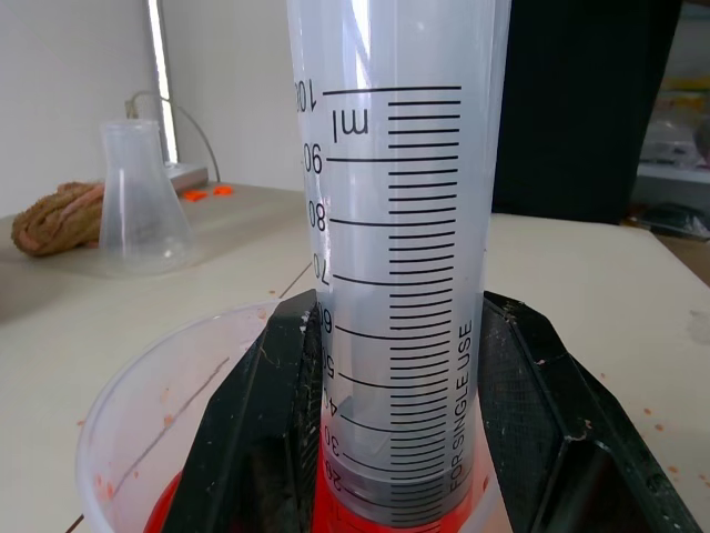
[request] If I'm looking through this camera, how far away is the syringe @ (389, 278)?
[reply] 7.6 cm
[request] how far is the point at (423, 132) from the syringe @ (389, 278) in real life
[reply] 2.5 cm
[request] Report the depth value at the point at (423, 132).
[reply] 6.9 cm
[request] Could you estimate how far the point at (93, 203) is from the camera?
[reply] 44.0 cm
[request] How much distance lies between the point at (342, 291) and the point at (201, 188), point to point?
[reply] 67.4 cm
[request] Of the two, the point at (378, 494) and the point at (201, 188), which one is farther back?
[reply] the point at (201, 188)
